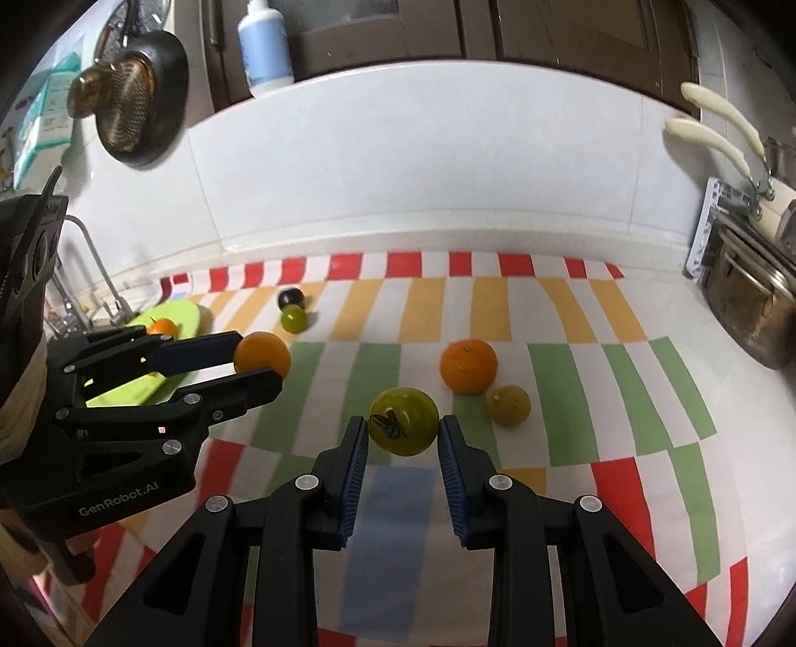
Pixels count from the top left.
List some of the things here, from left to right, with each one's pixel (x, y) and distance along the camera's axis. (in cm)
- small black fruit: [293, 295], 31.0 cm
- small yellow fruit: [508, 406], 18.4 cm
- striped cloth: [618, 416], 18.4 cm

